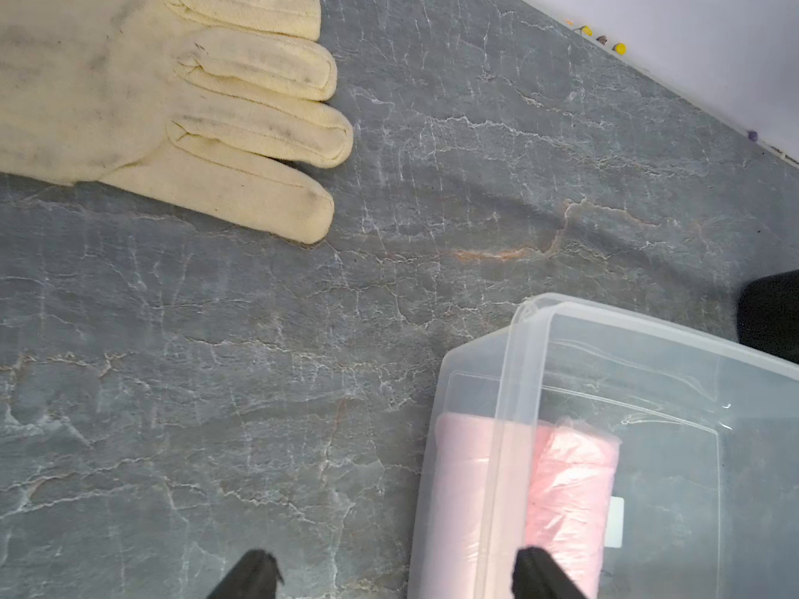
Input: to point at the storage box located at <765, 580> how must the gripper move in left right and up down
Spell it out.
Output: Right: three hundred three millimetres, then down: two hundred sixteen millimetres
Input: To point the jaws dead-on at the cream fabric glove located at <149, 90>, how much should they move horizontally and vertically in the gripper's own frame? Spell it out.
Output: Left: one hundred ten millimetres, then up: one hundred one millimetres
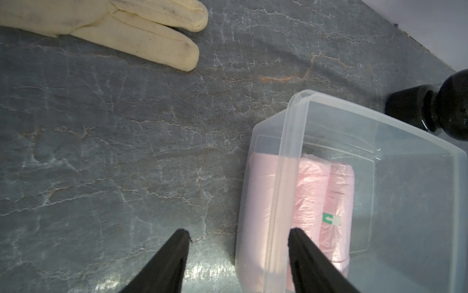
Input: to point at the cream fabric glove located at <122, 25> how must the gripper move in left right and up down
Spell it out.
Output: Left: one hundred three millimetres, then up: one hundred twelve millimetres
Input: To point the jaws dead-on at the black vase located at <424, 106>, how much should they move horizontally and vertically in the gripper's own frame? Spell it out.
Output: Right: three hundred sixteen millimetres, then up: nineteen millimetres
